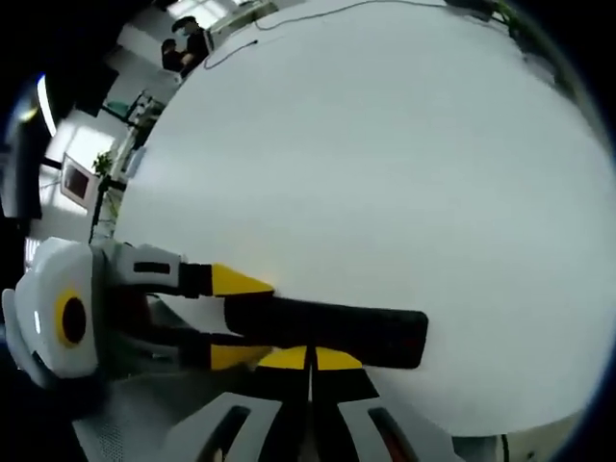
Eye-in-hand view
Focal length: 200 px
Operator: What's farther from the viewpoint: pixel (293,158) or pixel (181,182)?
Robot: pixel (181,182)
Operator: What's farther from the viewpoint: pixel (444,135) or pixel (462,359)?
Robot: pixel (444,135)
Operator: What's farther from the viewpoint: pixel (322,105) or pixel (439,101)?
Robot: pixel (322,105)
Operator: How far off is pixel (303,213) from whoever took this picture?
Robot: 15.7 centimeters
